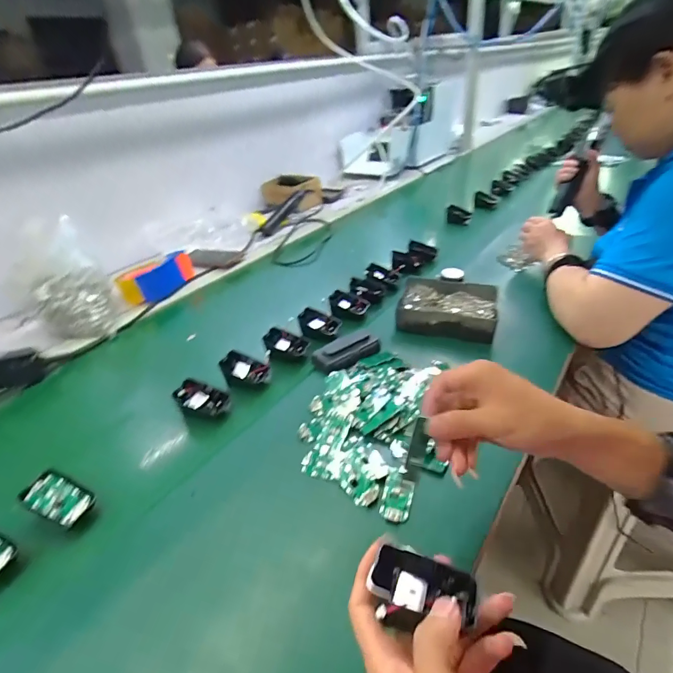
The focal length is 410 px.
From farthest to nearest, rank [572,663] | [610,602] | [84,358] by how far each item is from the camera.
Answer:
[610,602] → [84,358] → [572,663]

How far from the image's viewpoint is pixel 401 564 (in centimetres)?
29.8

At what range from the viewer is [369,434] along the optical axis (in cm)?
49.8

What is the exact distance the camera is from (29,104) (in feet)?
2.847

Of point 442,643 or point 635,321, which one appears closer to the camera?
point 442,643

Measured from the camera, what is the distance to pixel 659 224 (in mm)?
561

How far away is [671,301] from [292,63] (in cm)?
156.1

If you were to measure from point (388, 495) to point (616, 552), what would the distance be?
0.744 meters

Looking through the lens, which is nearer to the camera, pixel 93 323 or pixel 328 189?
pixel 93 323

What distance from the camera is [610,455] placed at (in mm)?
344

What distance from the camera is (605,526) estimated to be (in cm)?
84.1

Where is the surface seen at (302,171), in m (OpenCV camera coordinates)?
(-0.170, -0.817, 2.037)

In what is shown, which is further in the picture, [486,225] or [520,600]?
[486,225]

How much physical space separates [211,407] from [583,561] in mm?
882

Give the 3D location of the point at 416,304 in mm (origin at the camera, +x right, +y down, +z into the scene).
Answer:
(140, -57, 723)

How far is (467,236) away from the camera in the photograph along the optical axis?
1.271 m

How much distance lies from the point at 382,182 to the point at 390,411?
48.71 inches

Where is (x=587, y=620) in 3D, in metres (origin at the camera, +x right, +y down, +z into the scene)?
(0.567, 0.640, 0.928)

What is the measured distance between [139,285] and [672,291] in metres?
0.906

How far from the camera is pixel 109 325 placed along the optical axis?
0.778 metres

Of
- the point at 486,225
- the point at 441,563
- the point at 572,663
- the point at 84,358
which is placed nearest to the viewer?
the point at 441,563

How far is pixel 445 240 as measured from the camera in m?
1.273

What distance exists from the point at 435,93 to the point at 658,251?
141.5 centimetres
